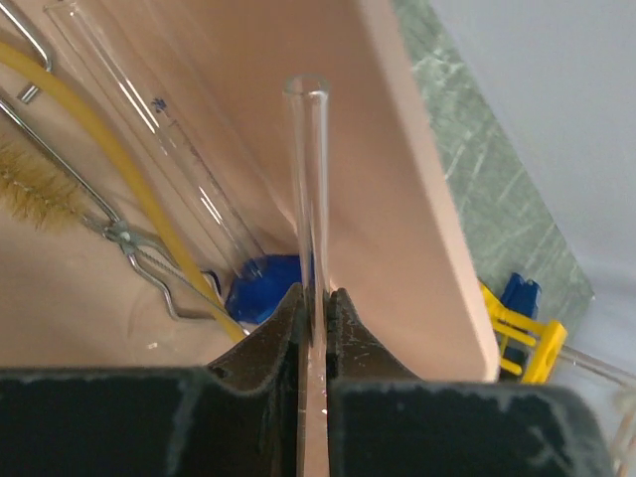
the pink tub at pixel (388, 149) z-depth	13.7 cm
deeper of the blue cap at pixel (263, 283) and pixel (478, 299)	The blue cap at pixel (263, 283)
nearer item, pixel (368, 92) vs pixel (251, 151)	Pixel (368, 92)
distance between the pink tub at pixel (388, 149) and the blue cap at pixel (263, 283)	12.8 cm
far object pixel (230, 100) vs pixel (429, 92)	Pixel (429, 92)
pixel (411, 170) distance to camera	13.7 cm
pixel (501, 137) camera depth	43.3 cm
